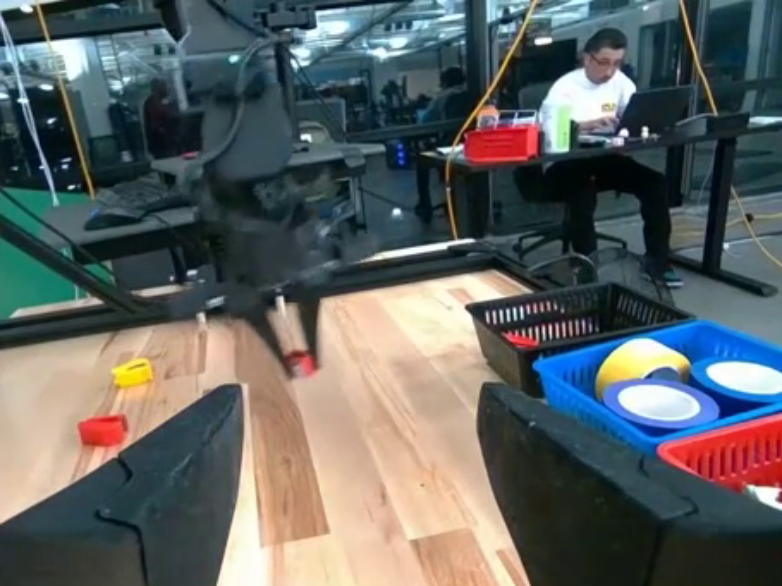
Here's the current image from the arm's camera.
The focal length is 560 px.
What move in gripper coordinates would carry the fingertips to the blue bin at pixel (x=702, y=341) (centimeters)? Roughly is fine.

right 28 centimetres, down 11 centimetres, forward 29 centimetres

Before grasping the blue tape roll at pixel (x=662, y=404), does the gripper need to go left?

no

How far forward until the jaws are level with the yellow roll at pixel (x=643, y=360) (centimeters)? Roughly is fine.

around 25 centimetres

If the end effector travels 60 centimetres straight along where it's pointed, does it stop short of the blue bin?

no

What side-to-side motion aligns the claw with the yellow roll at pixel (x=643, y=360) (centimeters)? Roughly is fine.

right 21 centimetres

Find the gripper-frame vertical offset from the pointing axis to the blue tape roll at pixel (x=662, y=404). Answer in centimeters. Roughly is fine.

down 12 centimetres

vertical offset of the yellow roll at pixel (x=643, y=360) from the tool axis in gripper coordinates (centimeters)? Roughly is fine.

down 11 centimetres

